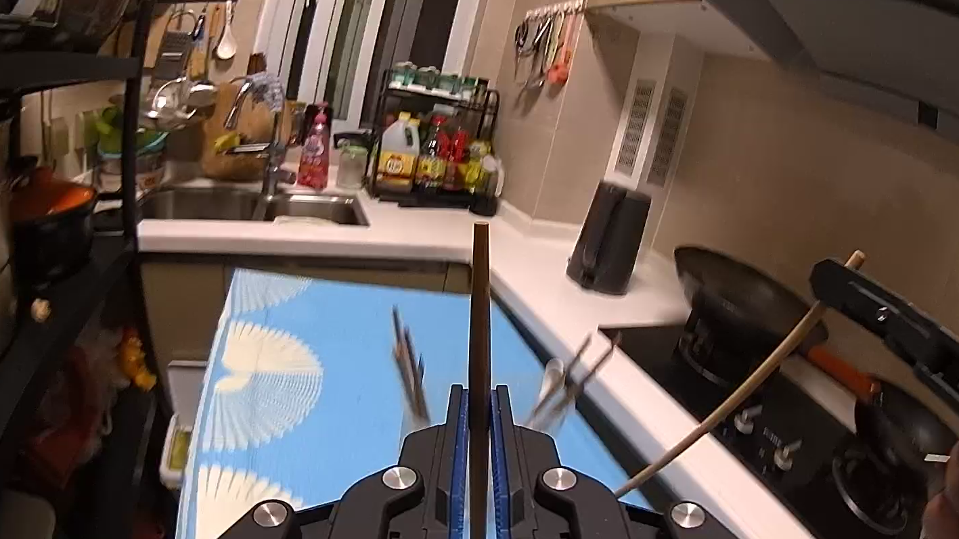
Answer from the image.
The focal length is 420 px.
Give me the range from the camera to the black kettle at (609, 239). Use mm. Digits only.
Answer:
868
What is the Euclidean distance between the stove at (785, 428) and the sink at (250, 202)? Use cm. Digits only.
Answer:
142.9
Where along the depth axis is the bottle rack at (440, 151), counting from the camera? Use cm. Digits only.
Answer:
129.4
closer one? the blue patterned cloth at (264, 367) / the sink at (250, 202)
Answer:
blue patterned cloth
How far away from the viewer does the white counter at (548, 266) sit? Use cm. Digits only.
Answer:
102.3
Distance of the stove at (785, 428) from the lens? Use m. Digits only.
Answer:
0.533
